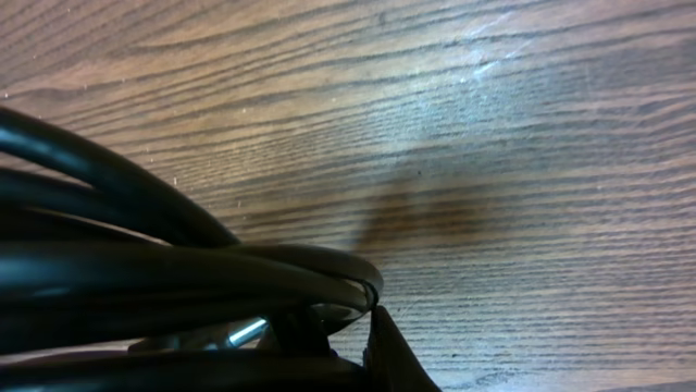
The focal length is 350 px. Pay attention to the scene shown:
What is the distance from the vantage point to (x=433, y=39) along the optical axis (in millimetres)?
132

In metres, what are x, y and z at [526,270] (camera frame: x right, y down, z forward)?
(0.067, 0.028, 0.130)

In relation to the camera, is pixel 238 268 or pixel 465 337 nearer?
pixel 238 268

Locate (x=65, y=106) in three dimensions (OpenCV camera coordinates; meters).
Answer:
(-0.144, -0.045, 0.180)

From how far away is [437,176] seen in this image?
0.14 metres

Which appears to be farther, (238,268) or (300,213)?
(300,213)

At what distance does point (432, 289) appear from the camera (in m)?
0.14

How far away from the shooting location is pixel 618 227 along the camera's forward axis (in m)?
0.12

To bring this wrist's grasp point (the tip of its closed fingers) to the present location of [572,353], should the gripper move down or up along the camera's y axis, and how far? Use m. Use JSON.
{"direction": "down", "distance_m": 0.023}

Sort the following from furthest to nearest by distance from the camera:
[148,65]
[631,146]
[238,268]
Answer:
[148,65]
[631,146]
[238,268]

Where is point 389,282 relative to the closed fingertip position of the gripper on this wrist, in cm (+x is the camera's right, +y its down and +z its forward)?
(1.8, 0.1, 4.8)

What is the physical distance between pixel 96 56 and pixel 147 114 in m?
0.04

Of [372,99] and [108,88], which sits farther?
[108,88]

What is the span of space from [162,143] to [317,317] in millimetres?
128

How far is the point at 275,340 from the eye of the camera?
7.5 cm

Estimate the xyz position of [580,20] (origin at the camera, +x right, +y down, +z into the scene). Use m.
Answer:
(0.080, -0.059, 0.119)

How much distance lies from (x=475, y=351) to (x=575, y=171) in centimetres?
7.7

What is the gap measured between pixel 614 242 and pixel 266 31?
15.5 centimetres

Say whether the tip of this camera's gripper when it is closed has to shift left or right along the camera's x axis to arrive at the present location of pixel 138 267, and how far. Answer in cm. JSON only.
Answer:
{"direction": "left", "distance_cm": 3.2}

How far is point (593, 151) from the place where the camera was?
121 mm

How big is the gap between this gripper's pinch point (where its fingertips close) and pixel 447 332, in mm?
63

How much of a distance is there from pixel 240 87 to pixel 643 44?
14.9 cm

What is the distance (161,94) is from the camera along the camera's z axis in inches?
6.48

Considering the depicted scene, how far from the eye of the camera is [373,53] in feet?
0.45

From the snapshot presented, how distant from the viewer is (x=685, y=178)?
115 mm

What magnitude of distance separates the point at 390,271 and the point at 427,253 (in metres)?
0.02

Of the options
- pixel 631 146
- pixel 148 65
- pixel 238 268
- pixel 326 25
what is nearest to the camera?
pixel 238 268
